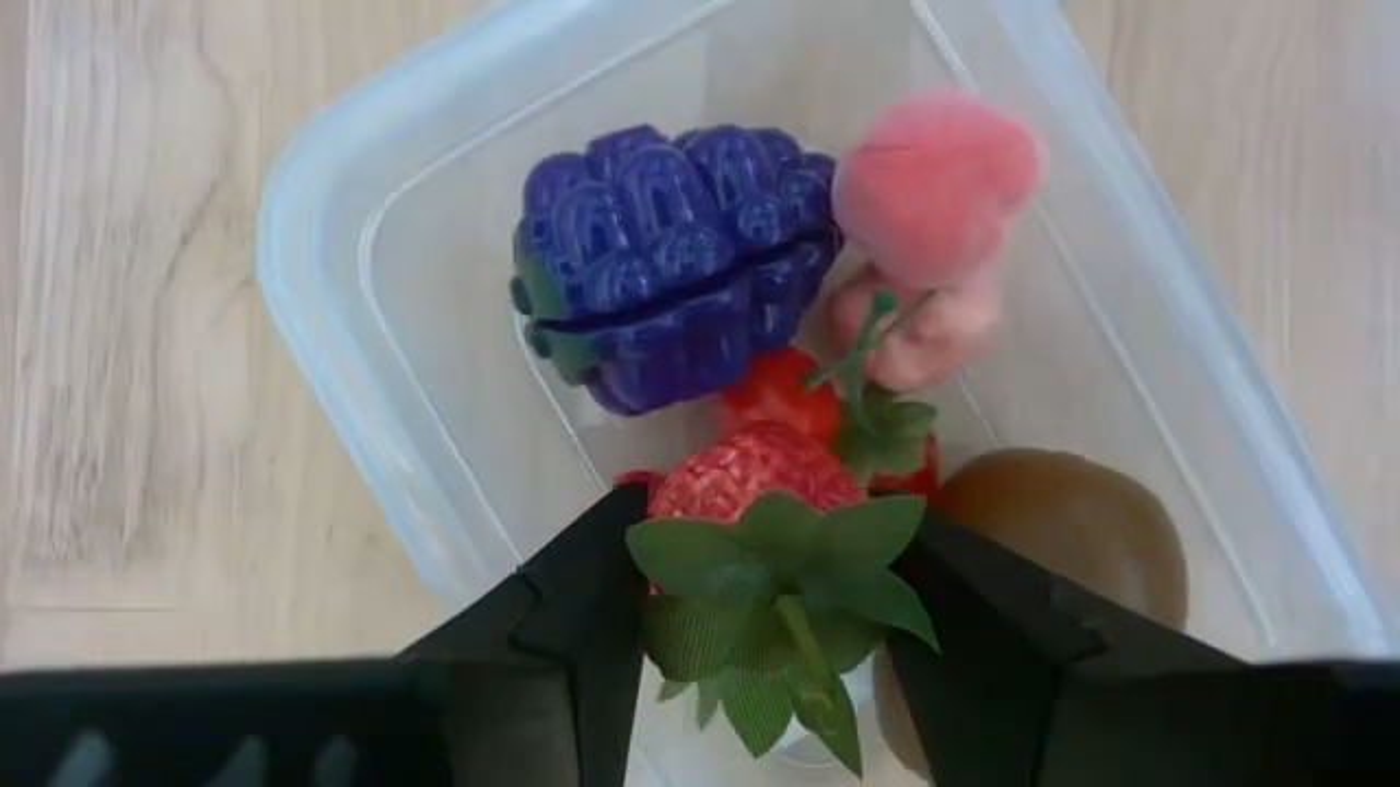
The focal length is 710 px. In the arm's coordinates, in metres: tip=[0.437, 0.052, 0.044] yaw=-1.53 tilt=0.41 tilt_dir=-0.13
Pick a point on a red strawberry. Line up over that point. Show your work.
Red strawberry: at (766, 460)
Spot straight below the gripper: (771, 523)
Error right in the image ≈ -0.003 m
Error up in the image ≈ 0.010 m
Image right, in the arm's axes = (cos(yaw), sin(yaw)) = (cos(-1.53), sin(-1.53)) = (0.041, -0.999)
Image up, in the arm's axes = (-sin(yaw), cos(yaw)) = (0.999, 0.041)
Move = error right · image right + error up · image up = -0.003 · (0.041, -0.999) + 0.010 · (0.999, 0.041) = (0.010, 0.003) m
New position = tip + move = (0.437, 0.052) + (0.010, 0.003) = (0.447, 0.055) m
Distance to move = √(0.010² + 0.003²) = 0.010 m
Lined up before the move (within 0.02 m)? 0.010 < 0.02, so yes
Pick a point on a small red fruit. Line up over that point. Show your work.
Small red fruit: at (771, 396)
Spot straight below the gripper: (771, 523)
Error right in the image ≈ 0.004 m
Error up in the image ≈ 0.021 m
Image right, in the arm's axes = (cos(yaw), sin(yaw)) = (cos(-1.53), sin(-1.53)) = (0.041, -0.999)
Image up, in the arm's axes = (-sin(yaw), cos(yaw)) = (0.999, 0.041)
Move = error right · image right + error up · image up = 0.004 · (0.041, -0.999) + 0.021 · (0.999, 0.041) = (0.021, -0.003) m
New position = tip + move = (0.437, 0.052) + (0.021, -0.003) = (0.458, 0.049) m
Distance to move = √(0.021² + (-0.003)²) = 0.021 m
Lined up before the move (within 0.02 m)? 0.021 ≥ 0.02, so no
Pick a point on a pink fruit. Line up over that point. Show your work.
Pink fruit: at (941, 171)
Spot straight below the gripper: (771, 523)
Error right in the image ≈ 0.026 m
Error up in the image ≈ 0.054 m
Image right, in the arm's axes = (cos(yaw), sin(yaw)) = (cos(-1.53), sin(-1.53)) = (0.041, -0.999)
Image up, in the arm's axes = (-sin(yaw), cos(yaw)) = (0.999, 0.041)
Move = error right · image right + error up · image up = 0.026 · (0.041, -0.999) + 0.054 · (0.999, 0.041) = (0.055, -0.024) m
New position = tip + move = (0.437, 0.052) + (0.055, -0.024) = (0.492, 0.028) m
Distance to move = √(0.055² + (-0.024)²) = 0.060 m
Lined up before the move (within 0.02 m)? 0.060 ≥ 0.02, so no
